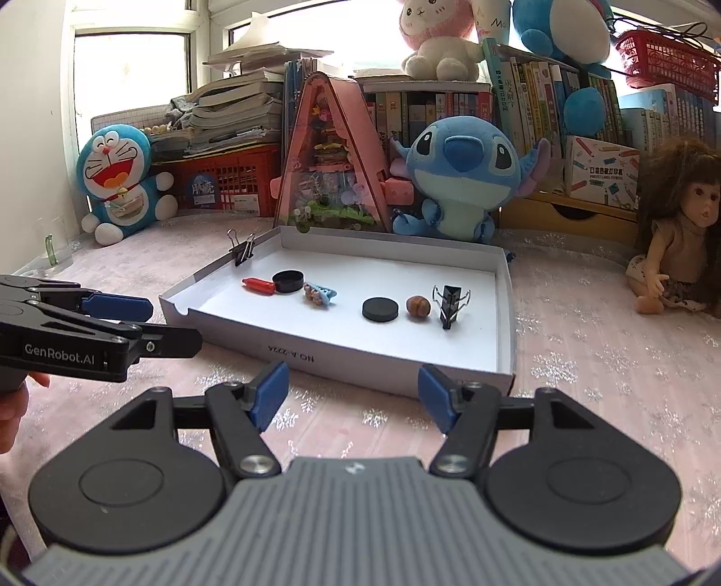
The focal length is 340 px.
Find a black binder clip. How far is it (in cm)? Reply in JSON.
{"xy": [241, 251], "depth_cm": 38.4}
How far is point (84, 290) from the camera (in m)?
0.180
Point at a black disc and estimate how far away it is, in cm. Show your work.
Position in the image: (381, 310)
Opposite edges: (362, 309), (398, 309)
Span in the image = 398 − 362 = 36 px
Real span ≈ 3.3 cm
Distance from the camera = focal length × real span / span in the image = 340 × 3.3 / 36 = 31.2 cm
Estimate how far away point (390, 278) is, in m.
0.375
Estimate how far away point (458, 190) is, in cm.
37.8
